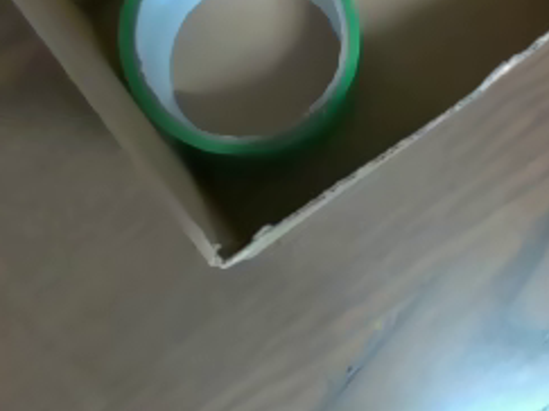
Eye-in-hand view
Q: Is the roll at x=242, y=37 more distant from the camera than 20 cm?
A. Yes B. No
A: A.
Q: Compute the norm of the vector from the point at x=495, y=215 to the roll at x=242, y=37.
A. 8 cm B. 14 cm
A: B.
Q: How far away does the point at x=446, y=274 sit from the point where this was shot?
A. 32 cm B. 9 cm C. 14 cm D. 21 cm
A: A.
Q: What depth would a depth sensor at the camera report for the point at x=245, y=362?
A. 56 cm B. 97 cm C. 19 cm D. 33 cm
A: D.
